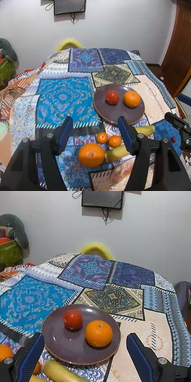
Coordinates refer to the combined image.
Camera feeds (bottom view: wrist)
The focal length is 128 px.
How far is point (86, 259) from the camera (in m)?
0.64
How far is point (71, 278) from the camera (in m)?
0.54
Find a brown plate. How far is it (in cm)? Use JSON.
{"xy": [68, 348], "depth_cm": 27.6}
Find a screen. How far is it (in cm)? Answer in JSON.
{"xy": [102, 195], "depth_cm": 86.4}
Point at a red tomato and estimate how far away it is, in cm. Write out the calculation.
Pixel: (73, 319)
Edges: (72, 309), (72, 330)
Size in the image = 330 − 309 = 21 px
Real size ≈ 5.2 cm
Distance = focal length × real size ÷ size in the image = 128 × 5.2 ÷ 21 = 31.7 cm
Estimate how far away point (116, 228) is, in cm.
110.0
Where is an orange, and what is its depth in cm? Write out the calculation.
Pixel: (99, 334)
Edges: (84, 334), (112, 334)
Size in the image = 112 − 84 = 28 px
Real size ≈ 6.2 cm
Distance = focal length × real size ÷ size in the image = 128 × 6.2 ÷ 28 = 28.3 cm
